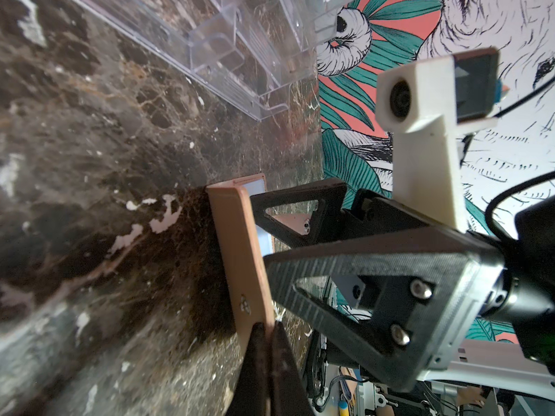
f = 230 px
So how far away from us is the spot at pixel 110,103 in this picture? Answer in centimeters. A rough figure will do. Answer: From the viewpoint of this photo, the spot at pixel 110,103 is 9 cm away.
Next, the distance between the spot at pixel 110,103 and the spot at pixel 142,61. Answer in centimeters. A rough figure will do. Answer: Measured in 3D, the distance from the spot at pixel 110,103 to the spot at pixel 142,61 is 3 cm.
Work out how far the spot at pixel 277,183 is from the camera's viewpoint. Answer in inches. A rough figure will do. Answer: Relative to the camera, the spot at pixel 277,183 sits at a depth of 11 in.
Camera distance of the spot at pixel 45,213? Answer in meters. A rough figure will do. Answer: From the viewpoint of this photo, the spot at pixel 45,213 is 0.07 m away.
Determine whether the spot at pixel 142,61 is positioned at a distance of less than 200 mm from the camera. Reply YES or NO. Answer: YES
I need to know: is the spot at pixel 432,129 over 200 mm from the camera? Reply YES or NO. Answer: NO
